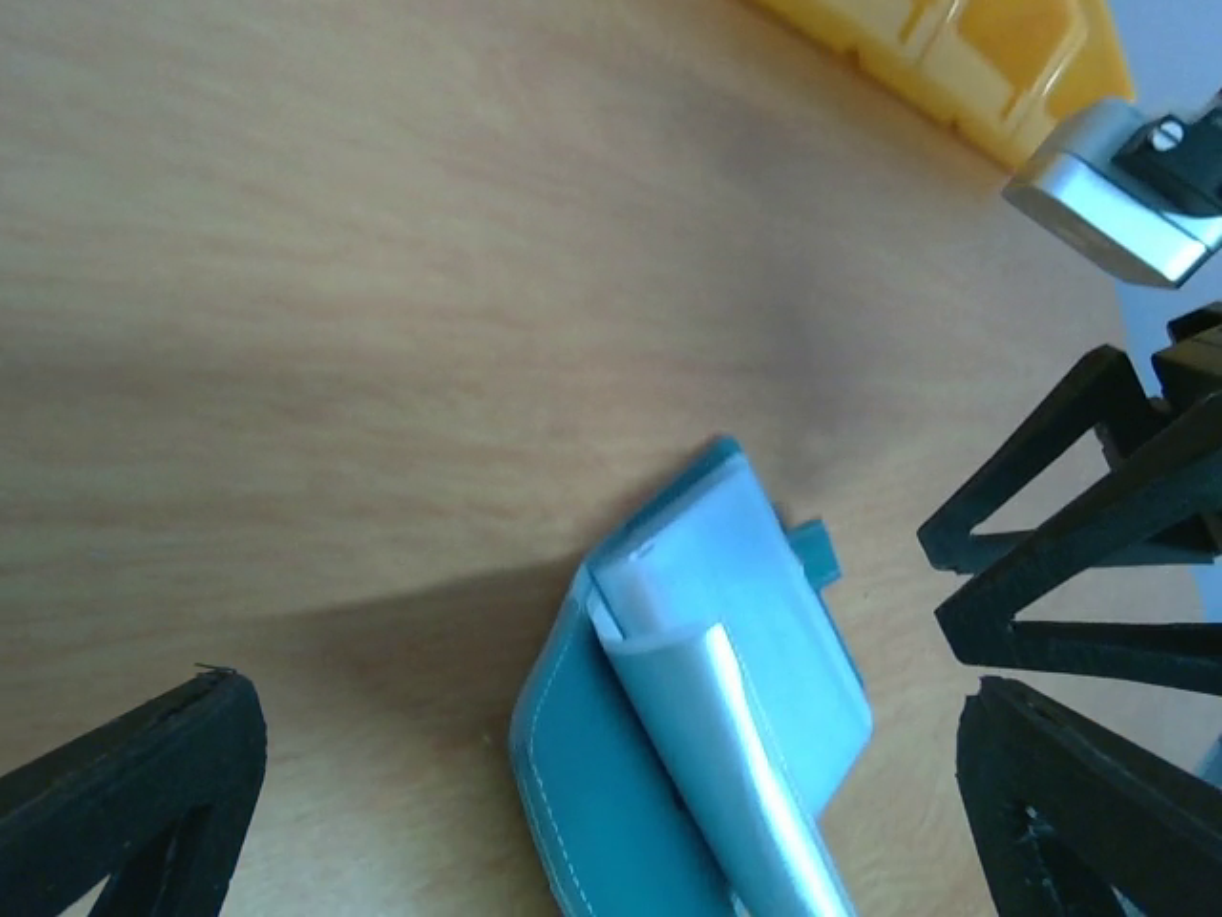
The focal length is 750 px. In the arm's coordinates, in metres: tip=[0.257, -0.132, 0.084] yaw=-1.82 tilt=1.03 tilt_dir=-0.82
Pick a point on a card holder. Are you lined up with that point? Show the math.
Card holder: pixel (690, 726)
Going straight down, the gripper lands at: (353, 715)
Offset right in the picture ≈ 0.064 m
Offset up in the picture ≈ 0.000 m
Picture right, in the arm's axes = (cos(yaw), sin(yaw)) = (cos(-1.82), sin(-1.82)) = (-0.247, -0.969)
Picture up, in the arm's axes = (-sin(yaw), cos(yaw)) = (0.969, -0.247)
Move = offset right · picture right + offset up · picture up = 0.064 · (-0.247, -0.969) + 0.000 · (0.969, -0.247) = (-0.016, -0.062) m
Target = tip + move = (0.257, -0.132) + (-0.016, -0.062) = (0.241, -0.194) m
Length of the move = √((-0.016)² + (-0.062)²) = 0.064 m
Lined up (within 0.02 m)? 0.064 ≥ 0.02, so no
